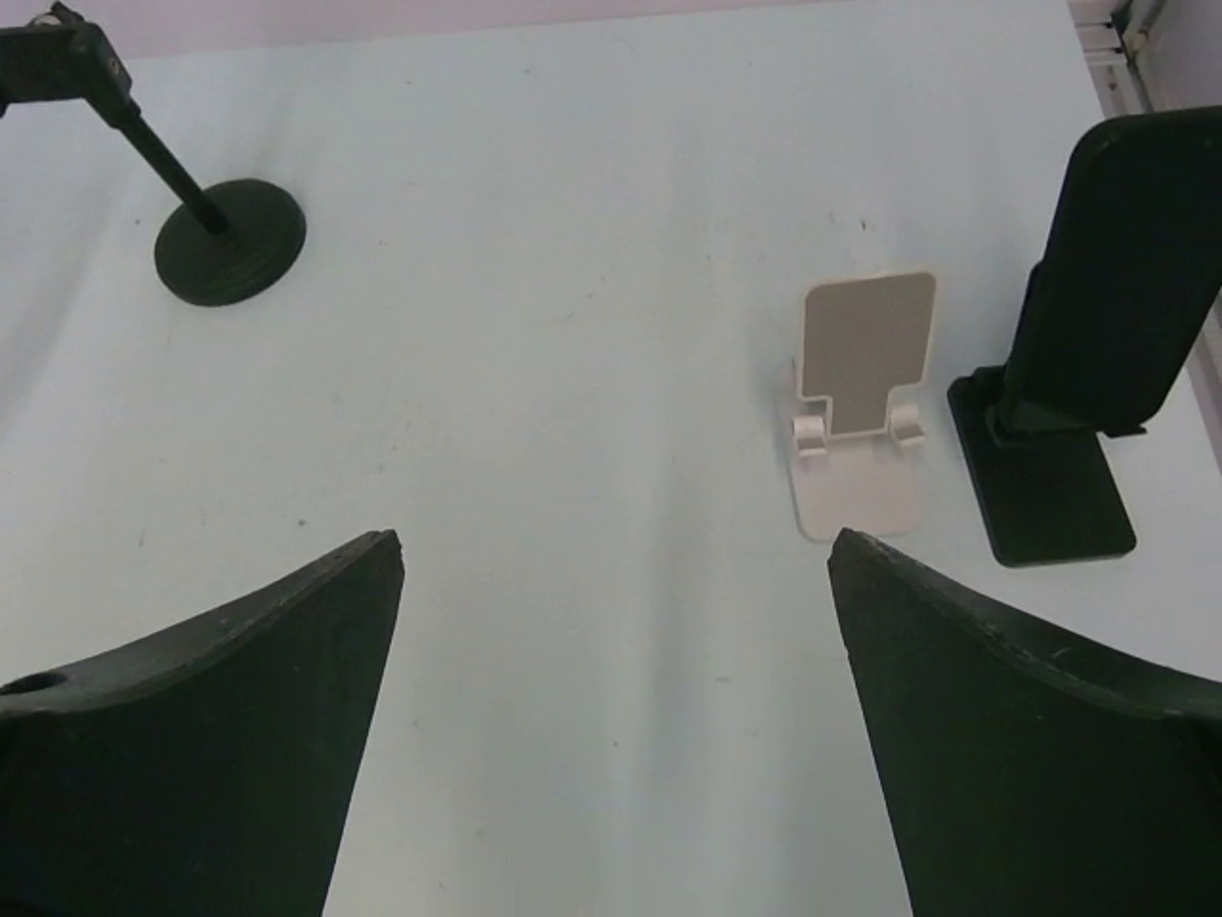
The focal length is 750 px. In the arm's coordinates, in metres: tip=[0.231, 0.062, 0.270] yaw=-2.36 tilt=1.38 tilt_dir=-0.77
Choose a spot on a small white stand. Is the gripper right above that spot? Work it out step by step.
Small white stand: at (867, 329)
Where the gripper would land: (688, 735)
Error right in the image: about 0.099 m
Error up in the image: about 0.165 m
Image right, in the arm's axes = (cos(yaw), sin(yaw)) = (cos(-2.36), sin(-2.36)) = (-0.710, -0.704)
Image up, in the arm's axes = (-sin(yaw), cos(yaw)) = (0.704, -0.710)
Move = error right * image right + error up * image up = 0.099 * (-0.710, -0.704) + 0.165 * (0.704, -0.710) = (0.046, -0.187) m
Target = tip + move = (0.231, 0.062) + (0.046, -0.187) = (0.277, -0.125) m
Distance to move = sqrt(0.046^2 + (-0.187)^2) = 0.193 m
Lined up (within 0.02 m)? 0.193 >= 0.02, so no
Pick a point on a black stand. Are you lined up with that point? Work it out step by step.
Black stand: at (1127, 281)
Where the gripper would land: (688, 735)
Error right in the image: about 0.200 m
Error up in the image: about 0.158 m
Image right, in the arm's axes = (cos(yaw), sin(yaw)) = (cos(-2.36), sin(-2.36)) = (-0.710, -0.704)
Image up, in the arm's axes = (-sin(yaw), cos(yaw)) = (0.704, -0.710)
Move = error right * image right + error up * image up = 0.200 * (-0.710, -0.704) + 0.158 * (0.704, -0.710) = (-0.031, -0.253) m
Target = tip + move = (0.231, 0.062) + (-0.031, -0.253) = (0.200, -0.191) m
Distance to move = sqrt((-0.031)^2 + (-0.253)^2) = 0.255 m
Lined up (within 0.02 m)? 0.255 >= 0.02, so no
